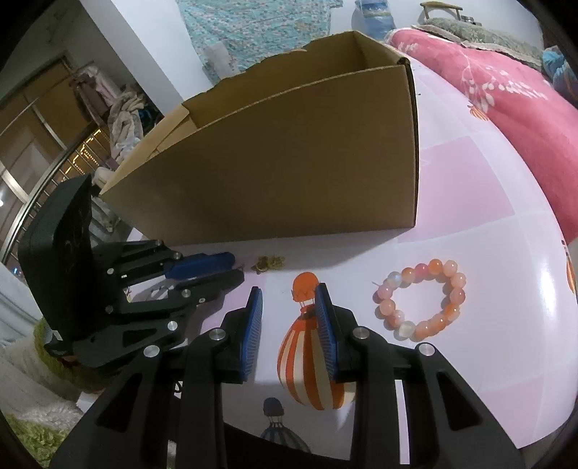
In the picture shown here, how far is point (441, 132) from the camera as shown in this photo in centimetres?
16.0

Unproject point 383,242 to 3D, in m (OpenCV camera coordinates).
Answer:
(0.068, 0.003, 0.145)

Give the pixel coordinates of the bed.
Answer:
[518,132]

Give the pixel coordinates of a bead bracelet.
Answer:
[421,299]

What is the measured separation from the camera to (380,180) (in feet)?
0.363

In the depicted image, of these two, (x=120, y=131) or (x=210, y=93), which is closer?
(x=210, y=93)

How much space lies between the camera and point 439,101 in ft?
0.603

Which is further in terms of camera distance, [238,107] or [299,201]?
[238,107]

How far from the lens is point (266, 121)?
91 millimetres

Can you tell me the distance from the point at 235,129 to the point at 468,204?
0.158 metres

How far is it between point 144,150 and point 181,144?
20.1 centimetres

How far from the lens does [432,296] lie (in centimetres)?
10.8

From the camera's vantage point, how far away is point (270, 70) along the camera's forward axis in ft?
0.773

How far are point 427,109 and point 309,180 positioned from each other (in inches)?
7.87

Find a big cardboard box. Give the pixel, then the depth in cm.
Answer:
(289,162), 11.2 cm

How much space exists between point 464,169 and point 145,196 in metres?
0.266

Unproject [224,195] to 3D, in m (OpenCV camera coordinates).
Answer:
(-0.042, -0.029, 0.146)

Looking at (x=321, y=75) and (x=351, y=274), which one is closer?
(x=351, y=274)

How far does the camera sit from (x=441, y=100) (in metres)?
0.184

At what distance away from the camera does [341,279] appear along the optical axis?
0.474 feet
